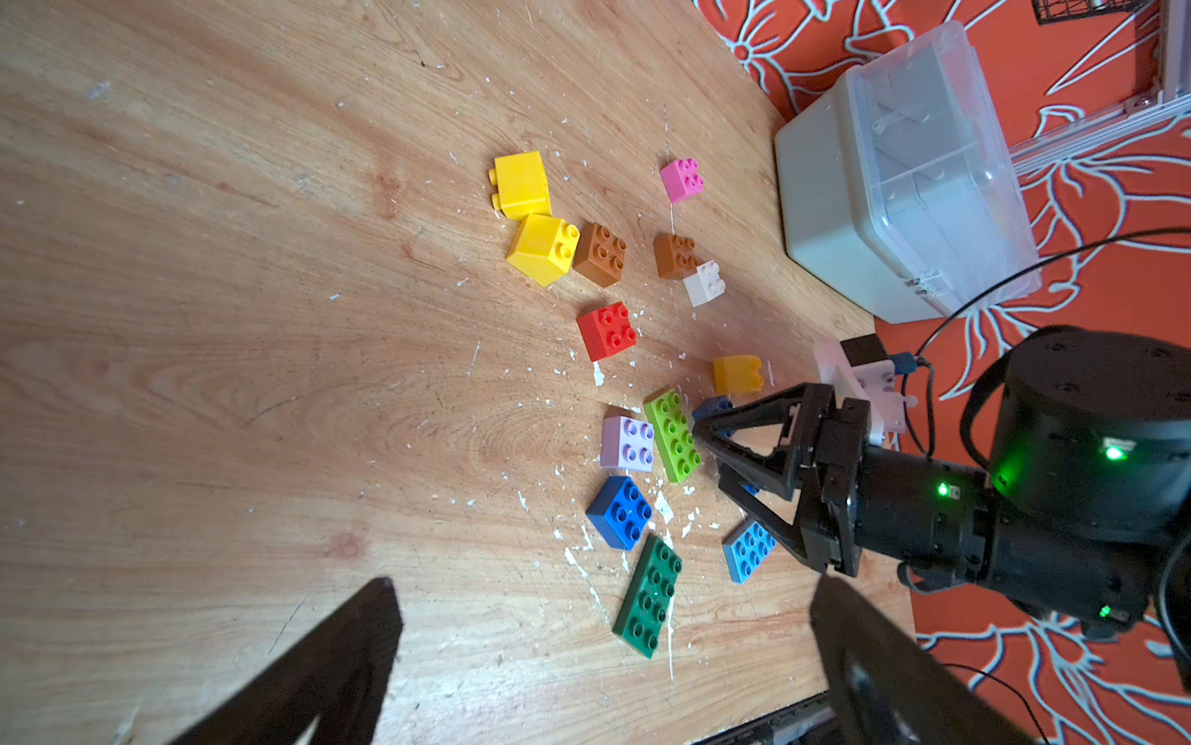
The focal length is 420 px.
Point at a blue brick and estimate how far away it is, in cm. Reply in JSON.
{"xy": [618, 513], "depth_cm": 27.0}
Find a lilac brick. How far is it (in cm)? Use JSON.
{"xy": [626, 448], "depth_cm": 28.8}
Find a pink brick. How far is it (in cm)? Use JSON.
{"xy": [680, 174], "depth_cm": 39.0}
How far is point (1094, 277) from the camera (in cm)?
61.0
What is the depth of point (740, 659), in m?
0.346
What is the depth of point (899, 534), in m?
0.234
